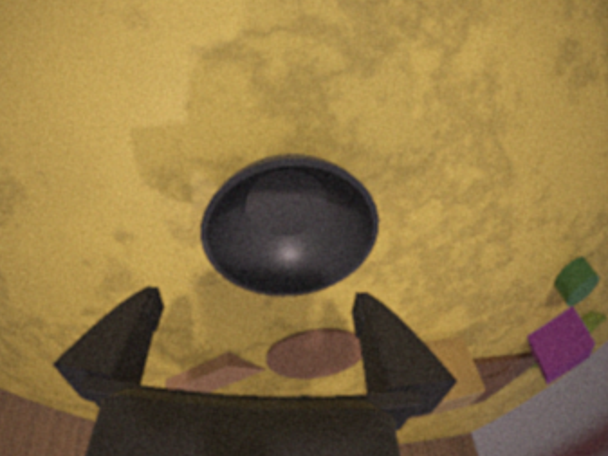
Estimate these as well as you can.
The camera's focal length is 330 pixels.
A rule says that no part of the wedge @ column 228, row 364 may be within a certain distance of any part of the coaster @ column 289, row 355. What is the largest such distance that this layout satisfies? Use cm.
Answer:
0.6
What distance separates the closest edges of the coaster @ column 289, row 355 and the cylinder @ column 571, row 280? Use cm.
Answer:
20.6
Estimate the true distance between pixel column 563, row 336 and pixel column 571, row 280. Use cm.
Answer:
11.8
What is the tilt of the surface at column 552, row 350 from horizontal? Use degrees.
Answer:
90
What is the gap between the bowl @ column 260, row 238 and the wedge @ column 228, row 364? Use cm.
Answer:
11.9
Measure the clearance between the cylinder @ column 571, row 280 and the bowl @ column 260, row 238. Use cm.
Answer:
24.0
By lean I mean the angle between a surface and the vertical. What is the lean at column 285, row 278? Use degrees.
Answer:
21
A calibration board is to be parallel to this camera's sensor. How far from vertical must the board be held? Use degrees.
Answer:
50
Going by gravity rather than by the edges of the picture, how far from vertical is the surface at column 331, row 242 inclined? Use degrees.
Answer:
37
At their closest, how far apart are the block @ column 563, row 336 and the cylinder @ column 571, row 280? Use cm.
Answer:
7.4
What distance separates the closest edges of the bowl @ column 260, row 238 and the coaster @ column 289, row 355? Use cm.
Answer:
8.7
